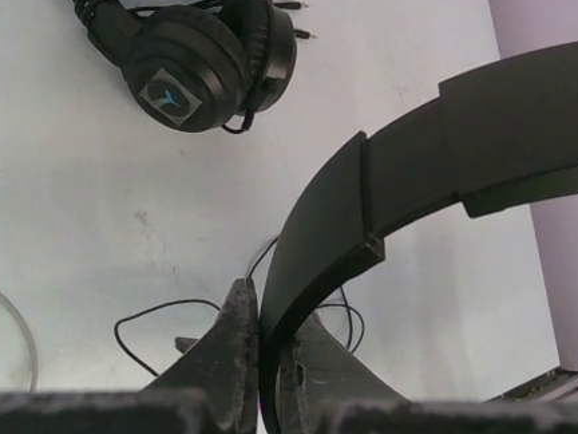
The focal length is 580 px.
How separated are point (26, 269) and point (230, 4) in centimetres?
27.1

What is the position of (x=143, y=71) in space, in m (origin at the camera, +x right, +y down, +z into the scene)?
(-0.110, -0.110, 0.436)

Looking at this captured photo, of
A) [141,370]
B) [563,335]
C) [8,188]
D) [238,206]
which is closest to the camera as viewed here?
[8,188]

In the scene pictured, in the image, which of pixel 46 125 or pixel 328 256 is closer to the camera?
pixel 328 256

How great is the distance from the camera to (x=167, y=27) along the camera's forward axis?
0.422m

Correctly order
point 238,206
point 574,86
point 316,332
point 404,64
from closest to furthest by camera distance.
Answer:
point 574,86 → point 316,332 → point 238,206 → point 404,64

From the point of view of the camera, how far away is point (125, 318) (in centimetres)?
45.5

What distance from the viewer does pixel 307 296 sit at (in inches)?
3.62

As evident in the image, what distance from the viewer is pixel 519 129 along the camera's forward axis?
7.5cm

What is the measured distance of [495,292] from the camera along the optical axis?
0.766 m

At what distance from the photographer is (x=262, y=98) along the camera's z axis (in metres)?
0.483

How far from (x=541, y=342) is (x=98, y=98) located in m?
0.679

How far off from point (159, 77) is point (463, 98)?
384mm

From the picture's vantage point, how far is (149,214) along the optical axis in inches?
18.95

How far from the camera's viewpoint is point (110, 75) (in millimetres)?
480

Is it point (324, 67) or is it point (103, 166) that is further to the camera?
point (324, 67)

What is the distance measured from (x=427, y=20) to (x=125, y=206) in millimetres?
506

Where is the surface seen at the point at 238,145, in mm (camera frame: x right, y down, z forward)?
(-48, -68, 550)

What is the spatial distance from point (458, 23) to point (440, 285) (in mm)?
378

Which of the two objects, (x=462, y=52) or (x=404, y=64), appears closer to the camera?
(x=404, y=64)

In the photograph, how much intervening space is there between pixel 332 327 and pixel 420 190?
0.518 meters

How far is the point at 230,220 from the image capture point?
1.740 ft

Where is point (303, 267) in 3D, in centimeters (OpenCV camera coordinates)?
(0.2, 0.8, 9.3)
